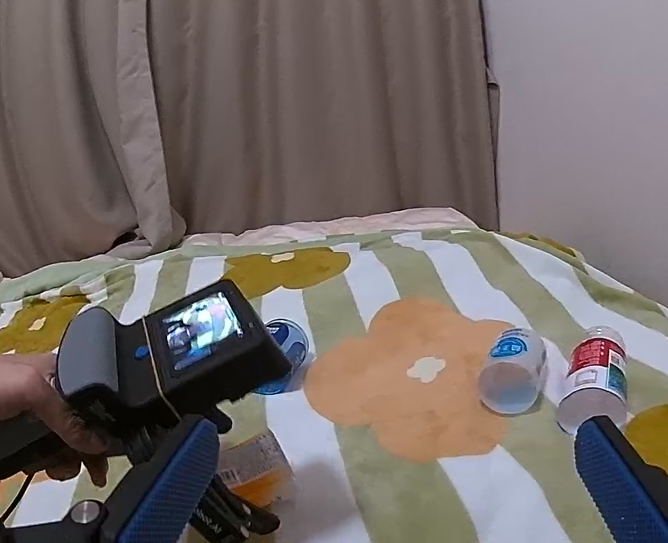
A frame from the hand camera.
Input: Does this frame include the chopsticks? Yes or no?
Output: No
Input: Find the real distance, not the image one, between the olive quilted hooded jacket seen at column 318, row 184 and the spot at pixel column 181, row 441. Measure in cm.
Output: Not in this picture
Input: How far is the blue-labelled cup seen at column 512, row 373 from where the picture was taken in cm?
Output: 36.8
Input: How far back from the lens is the spot at pixel column 413, row 36 in cm?
Output: 121.0
